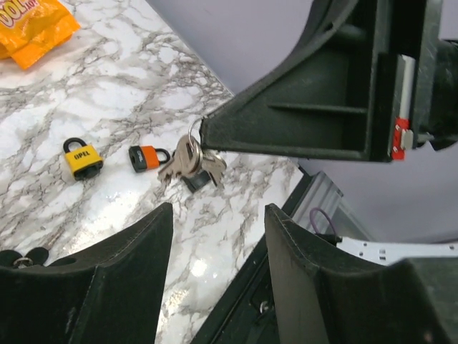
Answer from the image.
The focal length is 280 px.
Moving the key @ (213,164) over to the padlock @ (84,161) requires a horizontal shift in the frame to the left.
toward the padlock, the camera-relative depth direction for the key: farther
